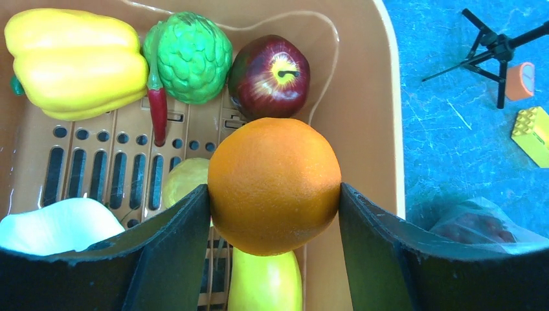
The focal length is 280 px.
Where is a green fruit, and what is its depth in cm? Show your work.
Location: (195, 46)
Opposite edges: (160, 76), (225, 35)
Size in pixels = √((225 − 160)² + (76 − 35)²) = 77 px
Real size ≈ 6.2 cm
Distance from the camera = focal length × real size ÷ size in pixels = 280 × 6.2 ÷ 77 = 22.5 cm
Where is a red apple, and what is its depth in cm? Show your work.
Location: (269, 74)
Opposite edges: (228, 79), (309, 73)
Size in pixels = √((309 − 228)² + (79 − 73)²) = 81 px
Real size ≈ 6.9 cm
Distance from the camera = focal length × real size ÷ size in pixels = 280 × 6.9 ÷ 81 = 23.9 cm
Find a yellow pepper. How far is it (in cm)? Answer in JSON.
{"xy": [81, 67], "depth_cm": 19.4}
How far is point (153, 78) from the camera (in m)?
0.219
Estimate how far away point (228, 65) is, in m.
0.238
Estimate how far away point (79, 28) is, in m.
0.191
